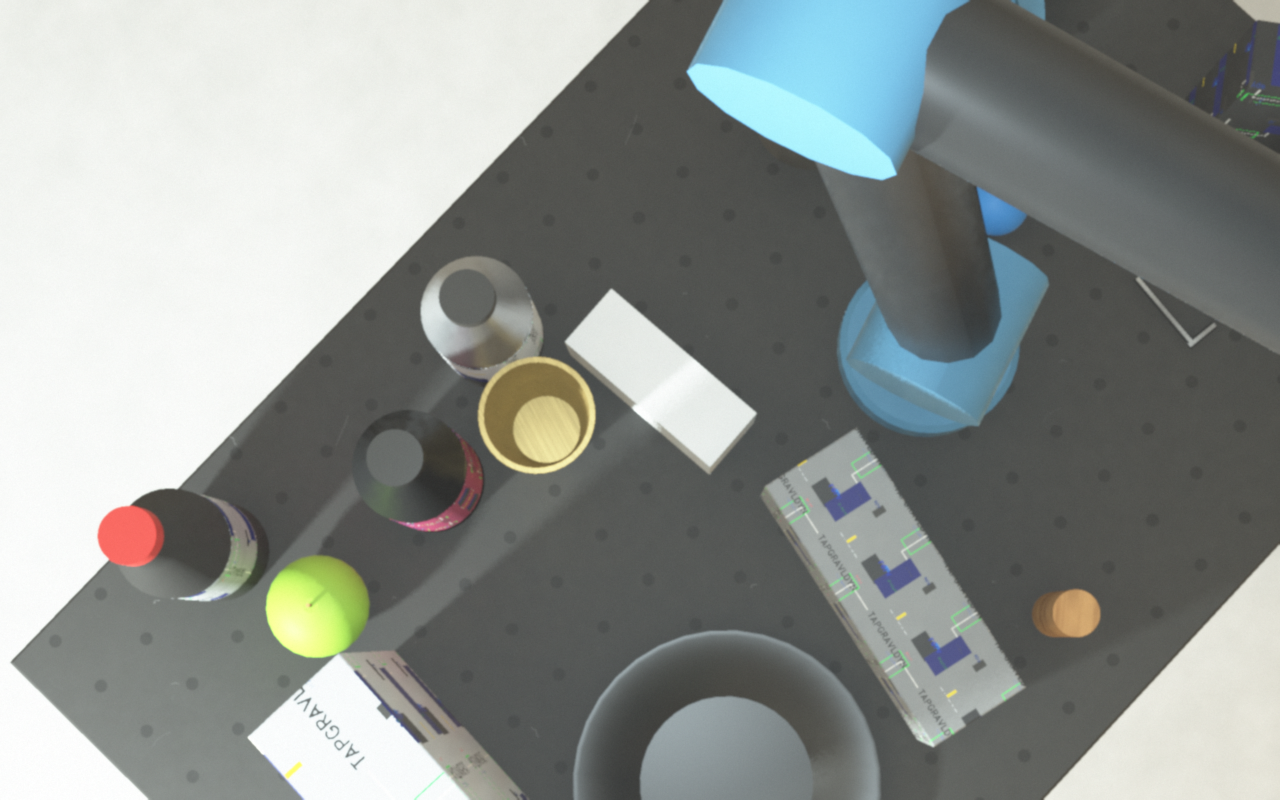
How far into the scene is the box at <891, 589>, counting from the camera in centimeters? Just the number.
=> 128
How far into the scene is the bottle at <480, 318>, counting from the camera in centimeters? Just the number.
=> 122
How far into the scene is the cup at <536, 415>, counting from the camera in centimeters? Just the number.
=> 138
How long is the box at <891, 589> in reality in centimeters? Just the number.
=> 17
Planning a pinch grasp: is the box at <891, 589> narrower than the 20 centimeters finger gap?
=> yep
